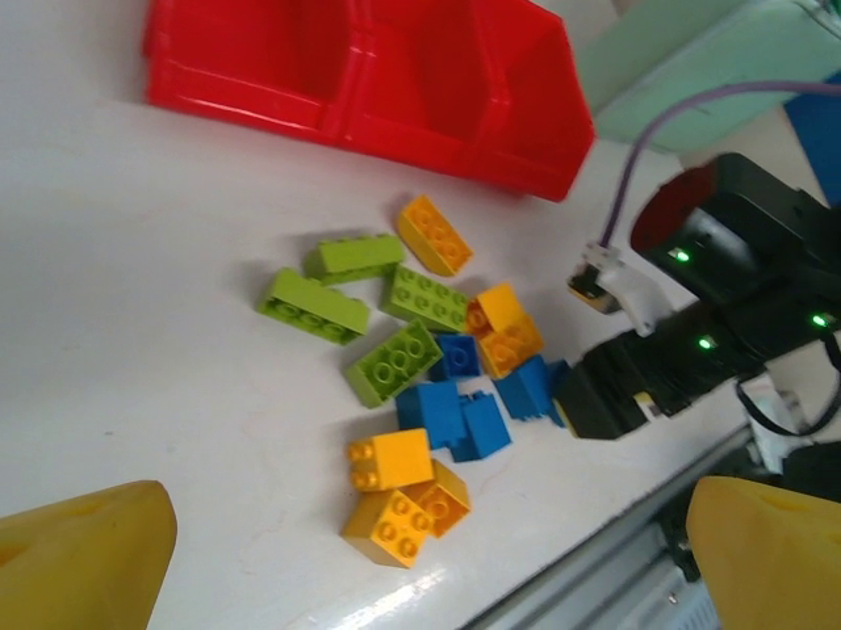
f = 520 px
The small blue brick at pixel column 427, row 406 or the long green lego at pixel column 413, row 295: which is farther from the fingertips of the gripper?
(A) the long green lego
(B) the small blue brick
A
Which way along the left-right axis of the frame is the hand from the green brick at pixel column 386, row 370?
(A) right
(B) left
A
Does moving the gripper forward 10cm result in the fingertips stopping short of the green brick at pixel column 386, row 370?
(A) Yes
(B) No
A
